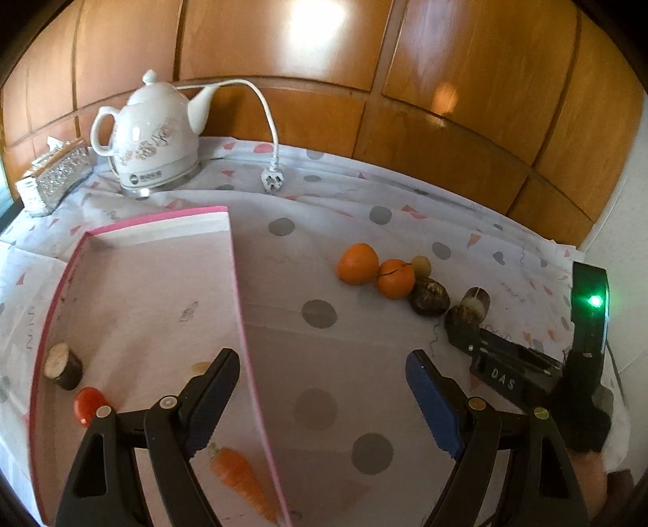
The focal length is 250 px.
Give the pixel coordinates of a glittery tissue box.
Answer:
(55,178)

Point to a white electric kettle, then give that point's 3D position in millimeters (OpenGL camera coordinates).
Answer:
(156, 134), at (-223, 199, -236)

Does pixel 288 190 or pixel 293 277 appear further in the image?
pixel 288 190

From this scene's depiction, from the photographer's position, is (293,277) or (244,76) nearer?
(293,277)

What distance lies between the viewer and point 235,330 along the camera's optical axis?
17.7 centimetres

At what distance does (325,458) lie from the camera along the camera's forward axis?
129 millimetres

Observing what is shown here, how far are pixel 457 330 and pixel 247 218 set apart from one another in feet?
0.832

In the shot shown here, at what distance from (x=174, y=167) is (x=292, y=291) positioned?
10.73 inches

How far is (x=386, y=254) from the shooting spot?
28.2cm

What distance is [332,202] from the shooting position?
315 millimetres

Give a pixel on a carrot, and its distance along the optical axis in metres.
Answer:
[239, 476], 0.098 metres

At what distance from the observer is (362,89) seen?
32.2 centimetres

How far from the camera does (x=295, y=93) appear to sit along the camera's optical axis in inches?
13.22

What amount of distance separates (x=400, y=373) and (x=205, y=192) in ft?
0.987

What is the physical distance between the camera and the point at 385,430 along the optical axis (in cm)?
14.8

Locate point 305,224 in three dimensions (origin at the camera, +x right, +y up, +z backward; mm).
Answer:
(-19, 65, -280)

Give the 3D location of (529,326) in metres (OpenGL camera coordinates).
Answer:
(0.294, -0.063, -0.257)

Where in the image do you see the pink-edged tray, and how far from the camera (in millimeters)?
[162,283], 190 millimeters

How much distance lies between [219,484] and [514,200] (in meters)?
0.669

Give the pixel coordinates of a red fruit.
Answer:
[89, 403]

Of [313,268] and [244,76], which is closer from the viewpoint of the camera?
[313,268]

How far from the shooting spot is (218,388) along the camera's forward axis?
85 mm
